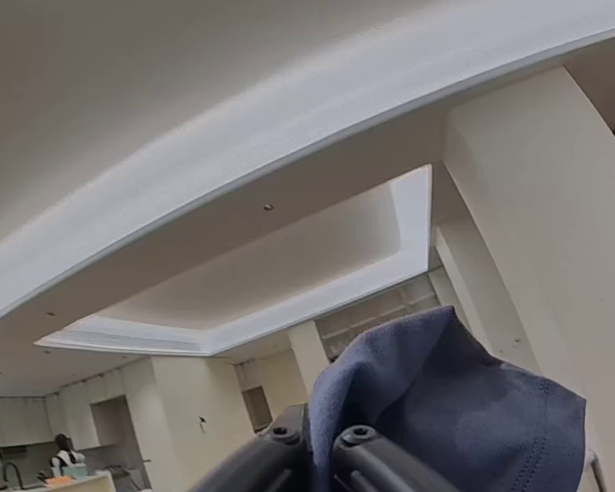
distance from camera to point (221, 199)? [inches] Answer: 81.1 inches
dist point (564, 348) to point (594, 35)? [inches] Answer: 70.5 inches
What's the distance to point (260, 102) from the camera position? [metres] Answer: 1.963 metres
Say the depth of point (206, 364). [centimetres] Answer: 634.8 centimetres
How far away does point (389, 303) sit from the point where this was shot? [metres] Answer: 5.791 metres
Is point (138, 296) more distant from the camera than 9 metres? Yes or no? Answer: No
